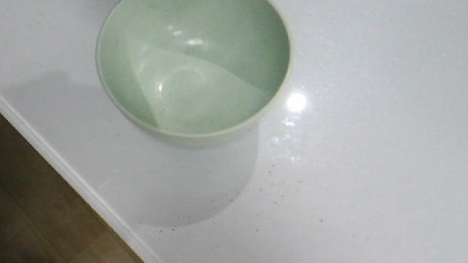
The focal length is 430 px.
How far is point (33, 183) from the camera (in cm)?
133.7
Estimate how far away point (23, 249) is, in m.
1.274
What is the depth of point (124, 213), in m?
0.324
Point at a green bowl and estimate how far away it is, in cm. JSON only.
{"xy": [192, 63], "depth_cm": 36.1}
